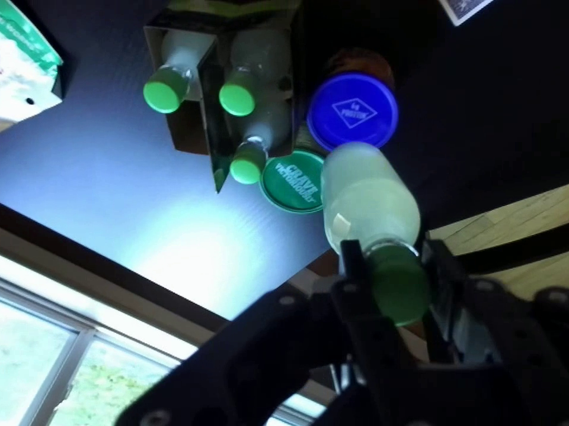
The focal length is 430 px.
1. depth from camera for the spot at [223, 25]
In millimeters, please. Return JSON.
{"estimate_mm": 339}
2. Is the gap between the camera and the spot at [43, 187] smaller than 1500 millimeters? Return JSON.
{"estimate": true}
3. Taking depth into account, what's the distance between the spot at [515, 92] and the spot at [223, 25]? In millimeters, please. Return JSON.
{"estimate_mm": 297}
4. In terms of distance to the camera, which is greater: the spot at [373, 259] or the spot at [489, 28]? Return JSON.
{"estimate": "spot at [489, 28]"}
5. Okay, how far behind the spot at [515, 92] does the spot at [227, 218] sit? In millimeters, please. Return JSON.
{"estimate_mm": 188}
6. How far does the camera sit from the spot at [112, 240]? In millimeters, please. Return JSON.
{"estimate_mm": 686}
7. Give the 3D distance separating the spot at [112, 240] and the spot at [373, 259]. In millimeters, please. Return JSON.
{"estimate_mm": 606}
